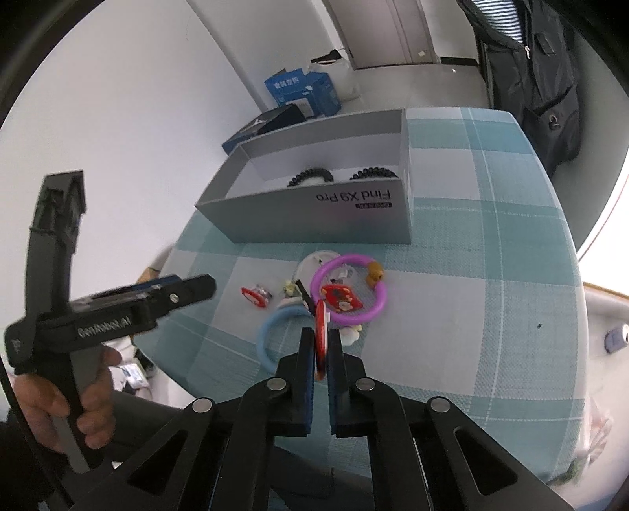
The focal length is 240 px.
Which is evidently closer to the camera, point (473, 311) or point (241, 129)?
point (473, 311)

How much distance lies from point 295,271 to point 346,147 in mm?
129

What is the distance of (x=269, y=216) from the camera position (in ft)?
0.61

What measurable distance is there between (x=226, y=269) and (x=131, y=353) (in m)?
0.88

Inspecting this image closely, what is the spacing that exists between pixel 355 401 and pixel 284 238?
0.16 m

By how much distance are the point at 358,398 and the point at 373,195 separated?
4.33 inches

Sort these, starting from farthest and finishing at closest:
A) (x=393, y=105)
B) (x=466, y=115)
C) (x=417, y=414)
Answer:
(x=393, y=105)
(x=466, y=115)
(x=417, y=414)

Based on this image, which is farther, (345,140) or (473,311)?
(345,140)

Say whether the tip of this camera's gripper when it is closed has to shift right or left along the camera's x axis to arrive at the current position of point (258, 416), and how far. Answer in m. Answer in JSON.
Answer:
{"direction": "left", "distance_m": 0.020}

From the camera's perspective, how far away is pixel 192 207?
3.145ft

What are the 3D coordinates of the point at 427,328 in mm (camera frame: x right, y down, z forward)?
(66, 35, 137)

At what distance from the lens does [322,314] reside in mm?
113

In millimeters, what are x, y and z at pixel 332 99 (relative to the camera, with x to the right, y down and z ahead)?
(68, -1048, 1197)

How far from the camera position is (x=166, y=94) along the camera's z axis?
66.9 cm

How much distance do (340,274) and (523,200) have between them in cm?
17.0

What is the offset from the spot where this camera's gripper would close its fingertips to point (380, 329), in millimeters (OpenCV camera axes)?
(37, 0, 20)

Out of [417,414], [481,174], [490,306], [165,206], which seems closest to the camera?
[417,414]

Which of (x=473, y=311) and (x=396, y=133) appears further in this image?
(x=396, y=133)

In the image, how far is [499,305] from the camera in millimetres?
122

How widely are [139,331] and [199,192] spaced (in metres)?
1.06

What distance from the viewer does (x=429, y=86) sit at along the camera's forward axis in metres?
1.16

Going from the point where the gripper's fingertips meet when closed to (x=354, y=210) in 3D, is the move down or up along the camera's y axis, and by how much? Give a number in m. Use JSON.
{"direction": "up", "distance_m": 0.077}

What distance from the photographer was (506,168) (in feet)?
0.53

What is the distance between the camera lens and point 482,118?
20.5cm

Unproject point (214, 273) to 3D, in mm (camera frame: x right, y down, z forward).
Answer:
(-111, 1, 237)

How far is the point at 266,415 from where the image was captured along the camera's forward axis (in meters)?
0.06

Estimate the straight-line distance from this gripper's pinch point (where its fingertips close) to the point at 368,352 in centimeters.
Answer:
3.5
